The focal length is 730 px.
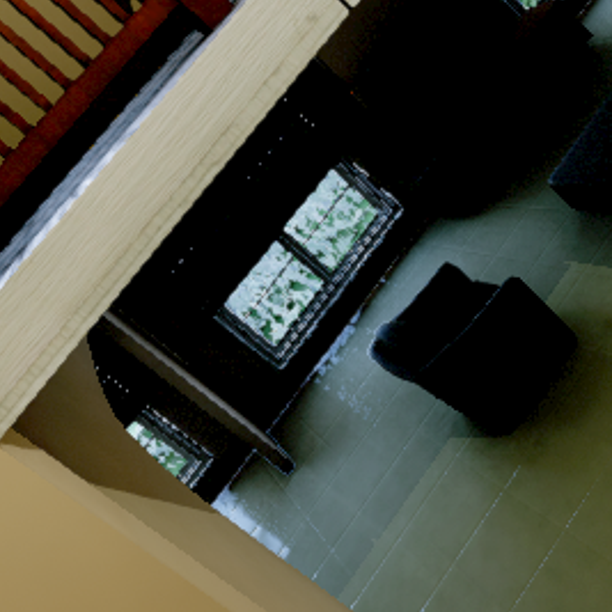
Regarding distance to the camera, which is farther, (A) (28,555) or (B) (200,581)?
(B) (200,581)

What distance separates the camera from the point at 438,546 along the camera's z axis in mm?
4671

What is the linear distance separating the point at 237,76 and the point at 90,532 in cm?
104

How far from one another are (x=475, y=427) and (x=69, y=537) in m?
3.77

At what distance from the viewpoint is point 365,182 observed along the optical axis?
7.06m

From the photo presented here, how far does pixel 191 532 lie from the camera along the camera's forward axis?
2265mm

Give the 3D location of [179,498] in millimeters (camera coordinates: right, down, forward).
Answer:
(-429, 605, 2513)

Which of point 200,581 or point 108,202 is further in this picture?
point 200,581

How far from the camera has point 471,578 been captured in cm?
436

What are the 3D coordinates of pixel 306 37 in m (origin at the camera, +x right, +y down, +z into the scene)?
(0.00, -0.63, 1.62)

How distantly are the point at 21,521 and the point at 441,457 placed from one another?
3.85m

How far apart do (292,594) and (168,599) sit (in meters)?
0.90

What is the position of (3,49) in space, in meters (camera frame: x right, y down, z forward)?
(-1.44, -1.21, 3.20)

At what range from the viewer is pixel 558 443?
445 cm

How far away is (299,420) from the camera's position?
684 centimetres

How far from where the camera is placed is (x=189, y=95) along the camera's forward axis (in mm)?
1550

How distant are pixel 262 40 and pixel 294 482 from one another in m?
5.08

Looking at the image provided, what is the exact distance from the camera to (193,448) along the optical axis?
693 cm

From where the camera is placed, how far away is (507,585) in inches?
164

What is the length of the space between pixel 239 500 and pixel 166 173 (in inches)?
219
